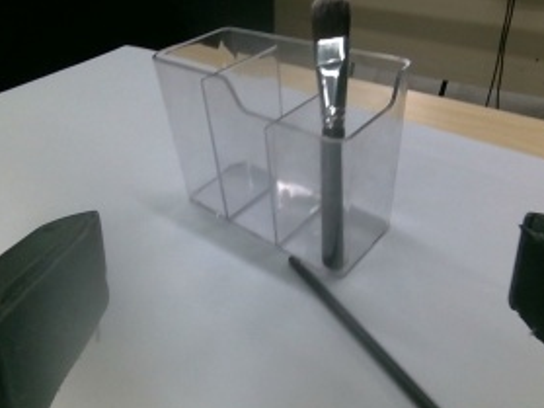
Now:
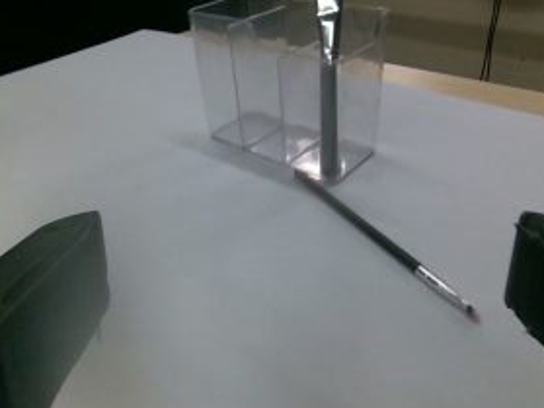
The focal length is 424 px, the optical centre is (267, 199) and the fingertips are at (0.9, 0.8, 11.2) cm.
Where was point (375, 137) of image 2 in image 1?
[387, 210]
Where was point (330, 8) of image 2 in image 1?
[333, 56]
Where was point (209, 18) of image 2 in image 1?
[180, 65]
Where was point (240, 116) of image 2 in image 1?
[221, 173]
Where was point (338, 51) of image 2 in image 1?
[343, 112]
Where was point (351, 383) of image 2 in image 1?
out of view
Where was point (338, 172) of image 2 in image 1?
[343, 263]
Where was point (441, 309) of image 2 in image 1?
out of view
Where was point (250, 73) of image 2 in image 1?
[231, 133]
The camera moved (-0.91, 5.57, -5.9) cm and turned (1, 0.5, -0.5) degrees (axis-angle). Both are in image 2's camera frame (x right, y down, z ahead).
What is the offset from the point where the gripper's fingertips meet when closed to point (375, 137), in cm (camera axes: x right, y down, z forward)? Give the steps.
Same point in image 1: (387, 210)
Lens distortion: small
Corrected for the turn = (387, 210) rotated by (-1, -0.5, 0.5) degrees = (383, 218)
Disparity in y = 218 - 137 = 81 px
Pixels from centre = 218 - 199 = 19 px
Depth = (focal length * move down - pixels from centre * move ahead) / disparity = (424 * 5.57 - 19 * (-5.9)) / 81 = (2361.68 - (-112.1)) / 81 = 2473.78 / 81 = 30.5 cm
Right of the camera = (x - centre x) * depth / focal length = (375 - 267) * 30.5 / 424 = 7.8 cm
Down from the camera = (y - centre y) * depth / focal length = (137 - 199) * 30.5 / 424 = -4.5 cm
From the fingertips = (right, down, depth) - fingertips = (7.8, -4.5, 30.5) - (0.9, 0.8, 11.2) = (6.9, -5.3, 19.3) cm
Would closing now pinch that exact spot? no
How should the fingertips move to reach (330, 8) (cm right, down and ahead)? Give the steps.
Same point in image 1: (333, 56)
Lens distortion: small
Corrected for the turn = (333, 56) rotated by (-1, -0.5, 0.5) degrees = (330, 65)
Disparity in y = 65 - 8 = 57 px
Pixels from centre = 65 - 199 = -134 px
Depth = (focal length * move down - pixels from centre * move ahead) / disparity = (424 * 5.57 - (-134) * (-5.9)) / 57 = (2361.68 - 790.6) / 57 = 1571.08 / 57 = 27.6 cm
Right of the camera = (x - centre x) * depth / focal length = (330 - 267) * 27.6 / 424 = 4.1 cm
Down from the camera = (y - centre y) * depth / focal length = (8 - 199) * 27.6 / 424 = -12.4 cm
From the fingertips = (right, down, depth) - fingertips = (4.1, -12.4, 27.6) - (0.9, 0.8, 11.2) = (3.2, -13.2, 16.4) cm
Would closing now pinch that exact spot? no
